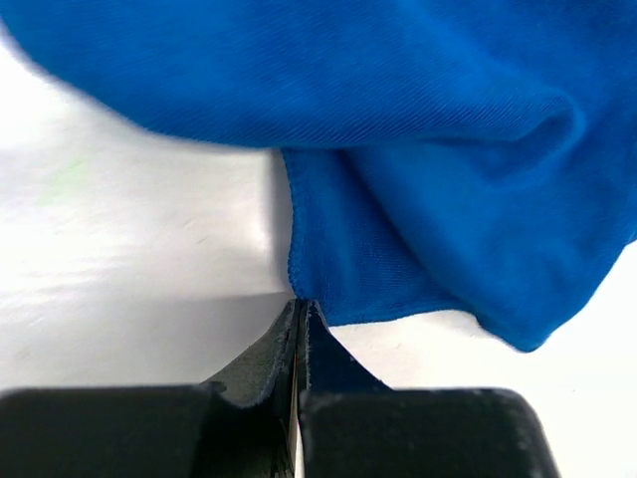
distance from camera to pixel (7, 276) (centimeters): 11.9
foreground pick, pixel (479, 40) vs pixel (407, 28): pixel (407, 28)
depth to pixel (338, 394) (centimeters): 3.4
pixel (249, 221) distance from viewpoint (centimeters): 14.3
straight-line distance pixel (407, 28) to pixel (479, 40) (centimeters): 5.0
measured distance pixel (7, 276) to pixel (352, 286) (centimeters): 11.7
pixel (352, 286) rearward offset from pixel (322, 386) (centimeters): 8.4
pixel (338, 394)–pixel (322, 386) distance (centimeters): 4.2
